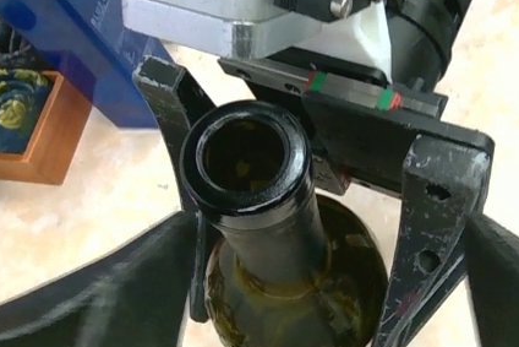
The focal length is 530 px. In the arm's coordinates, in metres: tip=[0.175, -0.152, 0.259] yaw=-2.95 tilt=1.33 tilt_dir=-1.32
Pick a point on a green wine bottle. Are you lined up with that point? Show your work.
Green wine bottle: pixel (294, 269)
Going straight down, the gripper lands at: (412, 342)
Offset right in the image ~ -0.019 m
Offset up in the image ~ -0.002 m
Image right, in the arm's axes = (cos(yaw), sin(yaw)) = (cos(-2.95), sin(-2.95)) = (-0.982, -0.190)
Image up, in the arm's axes = (-sin(yaw), cos(yaw)) = (0.190, -0.982)
Move = offset right * image right + offset up * image up = -0.019 * (-0.982, -0.190) + (-0.002) * (0.190, -0.982) = (0.018, 0.006) m
Target = tip + move = (0.175, -0.152) + (0.018, 0.006) = (0.193, -0.146) m
Length of the move = sqrt(0.018**2 + 0.006**2) = 0.019 m
Lined up (within 0.02 m)? 0.019 < 0.02, so yes
